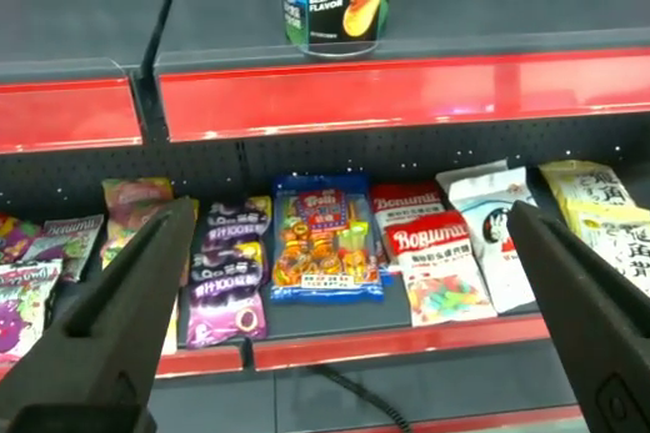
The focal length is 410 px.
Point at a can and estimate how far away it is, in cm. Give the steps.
Position in the image: (333, 26)
Endpoints: (285, 29), (383, 29)
Size in pixels = 383 - 285 = 98 px
Actual size ≈ 5.9 cm
Depth = focal length × actual size / size in pixels = 410 × 5.9 / 98 = 24.7 cm
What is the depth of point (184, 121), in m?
0.26
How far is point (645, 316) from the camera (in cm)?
8.4
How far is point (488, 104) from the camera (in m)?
0.26
